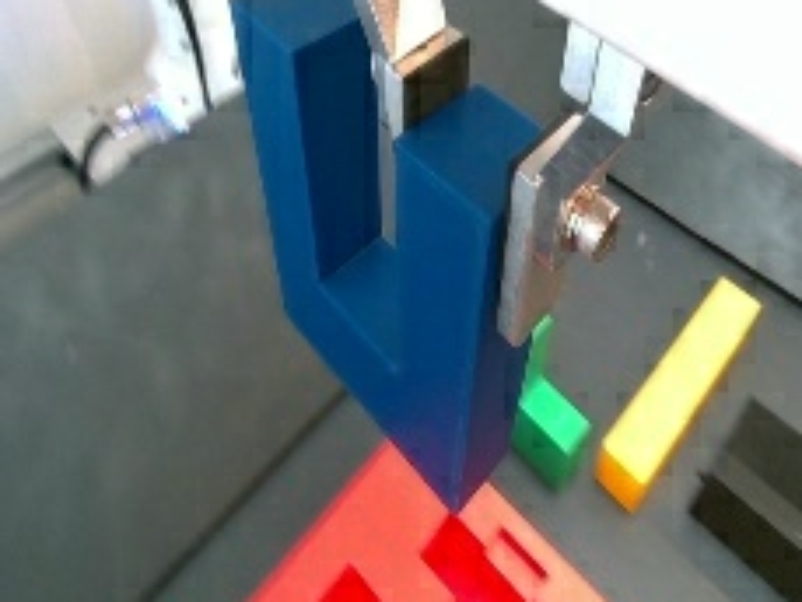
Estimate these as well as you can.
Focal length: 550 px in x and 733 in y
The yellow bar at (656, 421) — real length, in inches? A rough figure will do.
8 in.
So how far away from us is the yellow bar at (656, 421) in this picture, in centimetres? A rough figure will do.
44 cm.
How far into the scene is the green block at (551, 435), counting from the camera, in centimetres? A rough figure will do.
43 cm.
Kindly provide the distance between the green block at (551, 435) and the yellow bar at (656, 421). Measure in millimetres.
89 mm.
